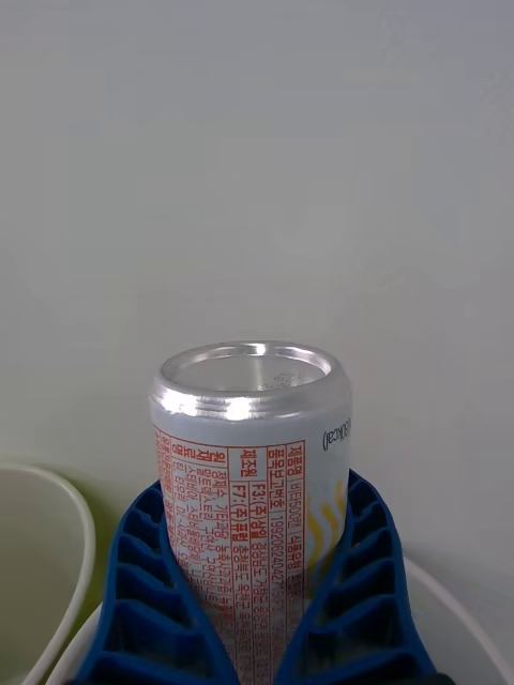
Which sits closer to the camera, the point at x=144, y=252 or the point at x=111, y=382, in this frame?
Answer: Of the point at x=144, y=252 and the point at x=111, y=382, the one in front from the camera's view is the point at x=144, y=252.
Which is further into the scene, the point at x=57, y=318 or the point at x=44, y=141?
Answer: Of the two, the point at x=57, y=318 and the point at x=44, y=141, the farther is the point at x=57, y=318.
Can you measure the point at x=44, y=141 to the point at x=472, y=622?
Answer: The actual distance between the point at x=44, y=141 and the point at x=472, y=622 is close to 30.2 cm.
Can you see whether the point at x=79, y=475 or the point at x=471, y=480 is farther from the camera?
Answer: Measured from the camera, the farther of the point at x=79, y=475 and the point at x=471, y=480 is the point at x=79, y=475.
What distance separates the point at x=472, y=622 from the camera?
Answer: In camera coordinates, the point at x=472, y=622 has a depth of 19.8 cm.
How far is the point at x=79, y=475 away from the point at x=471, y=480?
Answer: The 3D distance between the point at x=79, y=475 and the point at x=471, y=480 comes to 23.9 cm.
